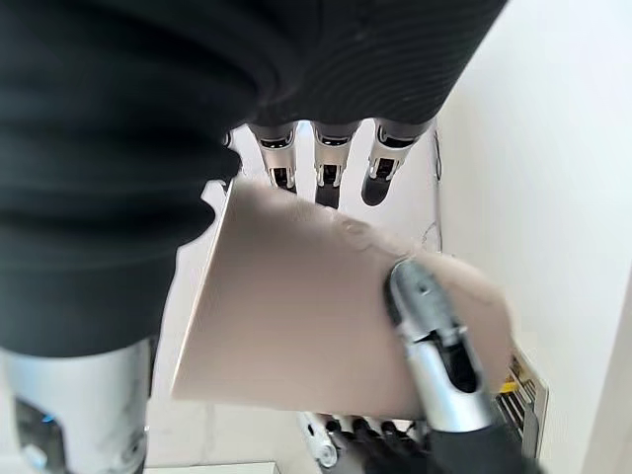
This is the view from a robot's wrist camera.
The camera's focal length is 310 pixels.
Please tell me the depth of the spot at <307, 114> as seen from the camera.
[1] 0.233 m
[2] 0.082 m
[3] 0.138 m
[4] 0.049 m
2
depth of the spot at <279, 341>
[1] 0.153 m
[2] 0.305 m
1
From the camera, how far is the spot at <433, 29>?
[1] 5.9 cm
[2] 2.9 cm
1
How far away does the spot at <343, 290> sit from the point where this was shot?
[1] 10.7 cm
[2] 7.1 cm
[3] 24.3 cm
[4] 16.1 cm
4
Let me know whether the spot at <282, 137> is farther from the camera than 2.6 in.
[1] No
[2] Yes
2
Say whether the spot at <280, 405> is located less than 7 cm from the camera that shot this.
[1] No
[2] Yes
1
